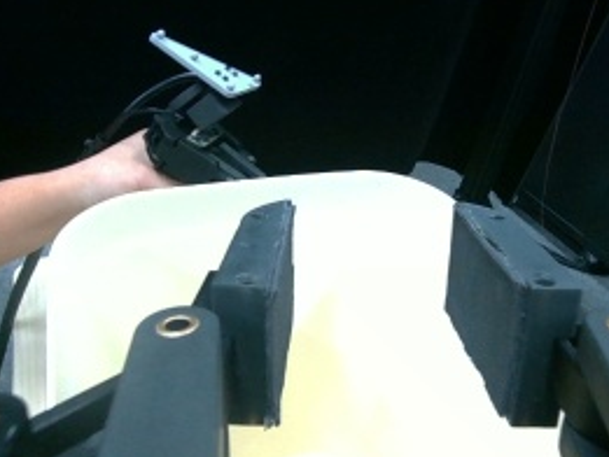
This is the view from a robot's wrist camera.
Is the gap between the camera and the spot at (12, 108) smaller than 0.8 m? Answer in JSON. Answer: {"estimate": false}
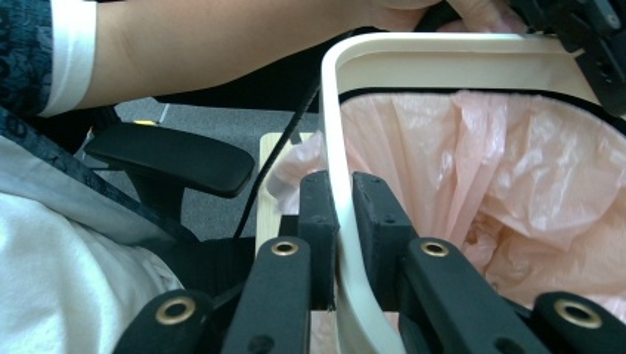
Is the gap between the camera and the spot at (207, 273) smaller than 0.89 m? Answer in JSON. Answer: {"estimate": true}
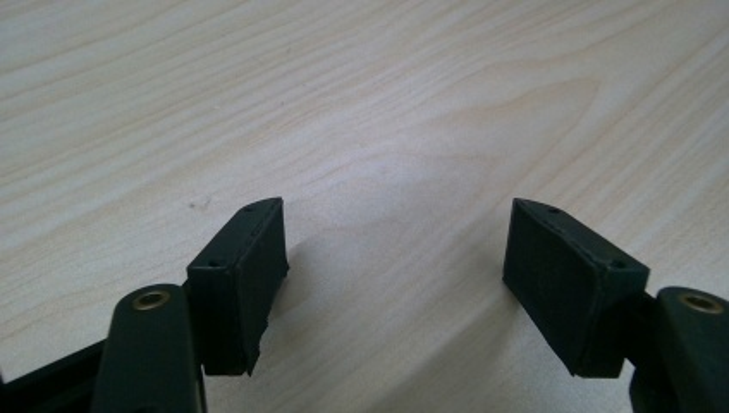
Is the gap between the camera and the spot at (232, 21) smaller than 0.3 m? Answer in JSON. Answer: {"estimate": true}
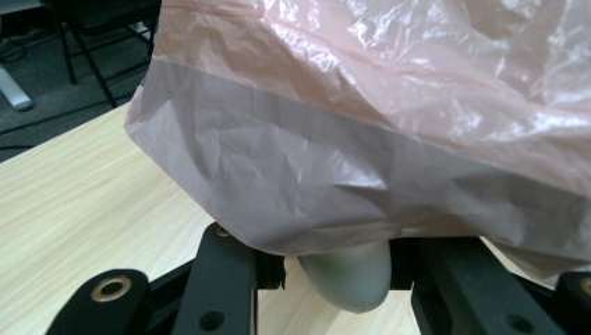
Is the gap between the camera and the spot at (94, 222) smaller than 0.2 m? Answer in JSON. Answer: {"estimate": false}
